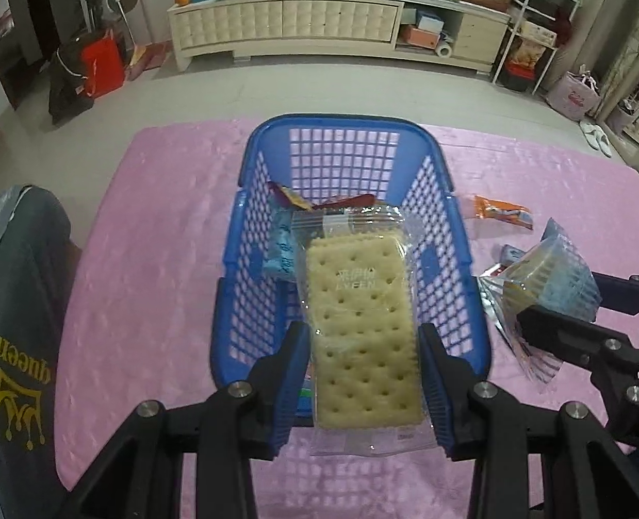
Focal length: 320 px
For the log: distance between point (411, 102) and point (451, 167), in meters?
0.922 m

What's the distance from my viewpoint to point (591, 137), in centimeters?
113.6 cm

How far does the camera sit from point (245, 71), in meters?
1.242 m

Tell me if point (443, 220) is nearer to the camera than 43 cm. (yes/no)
yes

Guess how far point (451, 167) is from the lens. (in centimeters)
41.2 cm

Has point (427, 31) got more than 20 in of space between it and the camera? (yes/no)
yes

